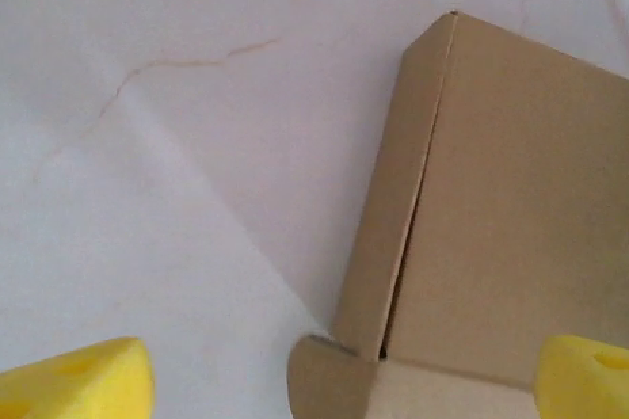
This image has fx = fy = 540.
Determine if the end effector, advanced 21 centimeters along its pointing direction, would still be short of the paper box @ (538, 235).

no

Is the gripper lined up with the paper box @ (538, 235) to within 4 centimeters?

no

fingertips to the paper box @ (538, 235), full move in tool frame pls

right: 8.6 centimeters, down: 5.5 centimeters, forward: 12.6 centimeters

